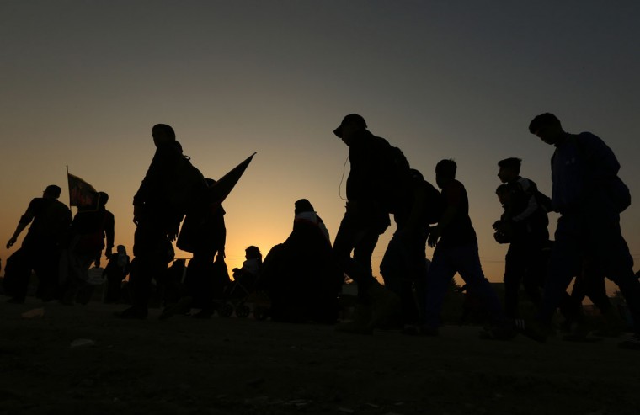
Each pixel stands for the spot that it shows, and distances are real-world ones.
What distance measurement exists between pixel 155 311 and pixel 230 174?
346 cm

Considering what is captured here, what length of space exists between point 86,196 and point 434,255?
21.6 feet

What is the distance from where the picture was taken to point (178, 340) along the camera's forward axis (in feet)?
12.1

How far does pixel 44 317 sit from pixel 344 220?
2993 millimetres

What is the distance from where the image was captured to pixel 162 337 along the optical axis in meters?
3.78

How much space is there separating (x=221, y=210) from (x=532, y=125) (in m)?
4.14

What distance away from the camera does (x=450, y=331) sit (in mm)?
6938

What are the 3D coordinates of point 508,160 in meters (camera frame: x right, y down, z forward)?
(2.21, -0.55, 6.44)

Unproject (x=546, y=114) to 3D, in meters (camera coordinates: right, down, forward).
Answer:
(2.04, -0.83, 4.92)

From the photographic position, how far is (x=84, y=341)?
3293 mm

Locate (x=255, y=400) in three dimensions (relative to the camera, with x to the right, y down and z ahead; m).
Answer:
(-0.26, 0.79, 2.24)

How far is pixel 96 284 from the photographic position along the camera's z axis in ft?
31.4

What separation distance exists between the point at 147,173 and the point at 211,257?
1728 mm

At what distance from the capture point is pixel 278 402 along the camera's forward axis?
221 cm

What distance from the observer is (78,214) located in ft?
29.3

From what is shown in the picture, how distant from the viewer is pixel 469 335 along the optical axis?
6090mm

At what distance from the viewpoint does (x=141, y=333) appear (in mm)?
3951
